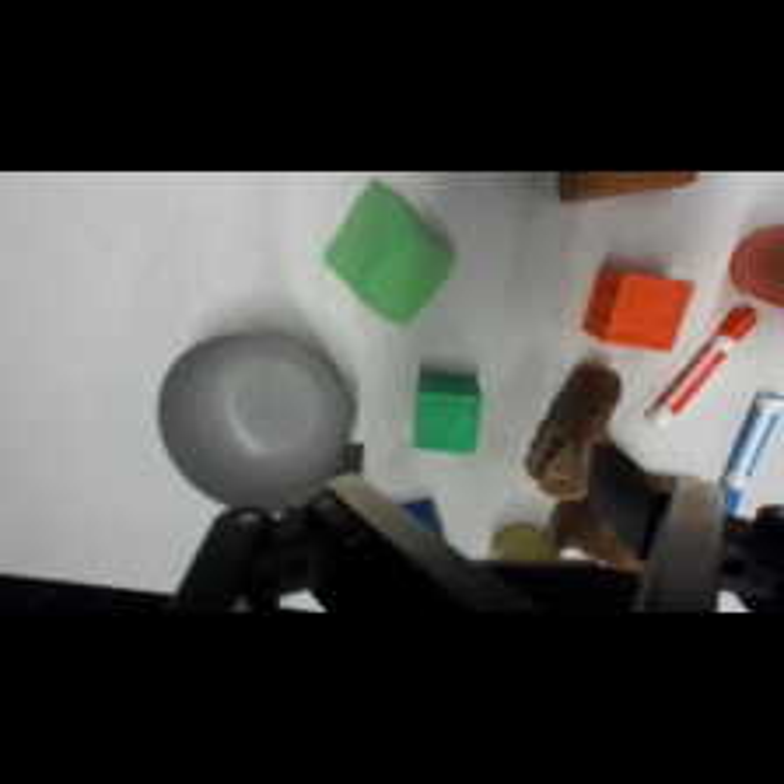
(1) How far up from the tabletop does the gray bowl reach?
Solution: about 0.057 m
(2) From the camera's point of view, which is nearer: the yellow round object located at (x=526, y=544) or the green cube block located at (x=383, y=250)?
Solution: the green cube block
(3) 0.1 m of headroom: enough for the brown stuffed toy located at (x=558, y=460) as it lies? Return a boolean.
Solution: true
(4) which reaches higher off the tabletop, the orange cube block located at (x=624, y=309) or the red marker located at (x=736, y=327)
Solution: the orange cube block
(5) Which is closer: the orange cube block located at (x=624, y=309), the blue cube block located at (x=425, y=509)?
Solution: the orange cube block
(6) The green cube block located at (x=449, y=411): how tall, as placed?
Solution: about 0.052 m
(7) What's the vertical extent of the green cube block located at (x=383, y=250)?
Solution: about 0.049 m
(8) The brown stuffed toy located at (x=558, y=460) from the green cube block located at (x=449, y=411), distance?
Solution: about 0.108 m
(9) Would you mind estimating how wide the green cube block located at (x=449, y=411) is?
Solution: about 0.052 m
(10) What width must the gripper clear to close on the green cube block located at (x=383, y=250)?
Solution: about 0.098 m
